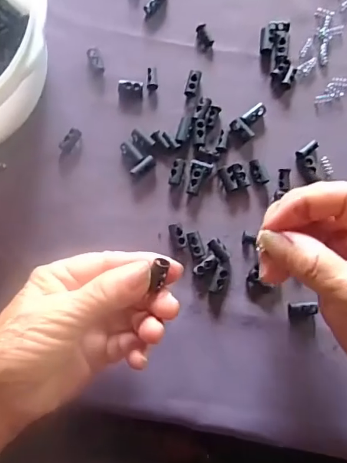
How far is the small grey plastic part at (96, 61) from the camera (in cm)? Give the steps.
Endpoints: (91, 47), (100, 75)
Physical span ≈ 2.2 cm
Apparent span = √((100 − 91)² + (75 − 47)²) = 29 px
Focal length ≈ 440 px
Depth = focal length × physical span / apparent span = 440 × 2.2 / 29 = 33.4 cm
